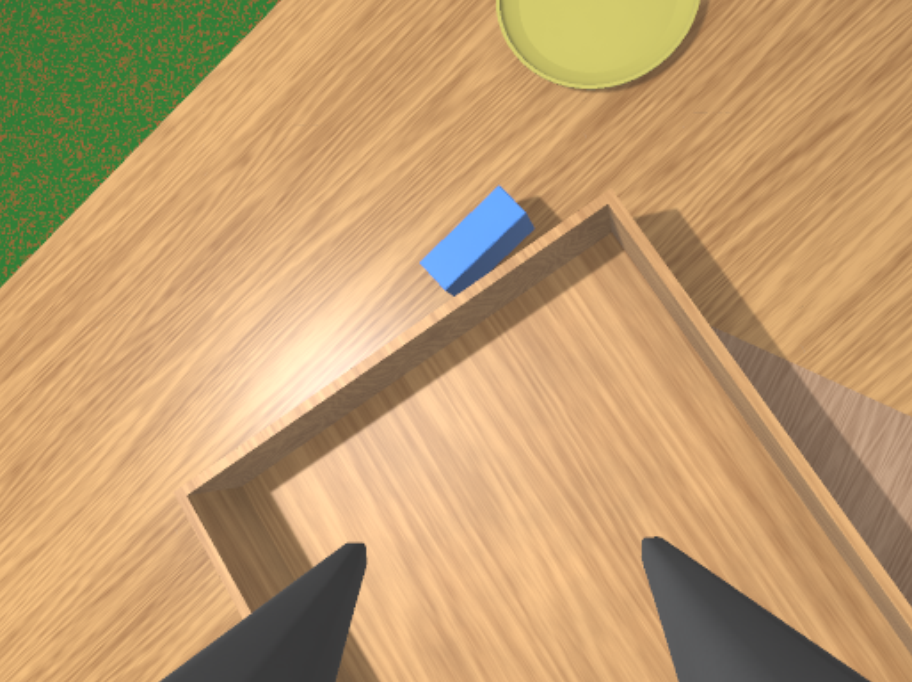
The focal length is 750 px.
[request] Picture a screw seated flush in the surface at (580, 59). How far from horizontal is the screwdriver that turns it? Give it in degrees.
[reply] 90 degrees
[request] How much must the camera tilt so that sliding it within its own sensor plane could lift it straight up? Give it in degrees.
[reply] 75 degrees
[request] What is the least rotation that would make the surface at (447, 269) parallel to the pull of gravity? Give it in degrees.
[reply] 89 degrees
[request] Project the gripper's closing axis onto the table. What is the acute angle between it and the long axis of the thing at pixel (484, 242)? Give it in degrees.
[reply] 42 degrees
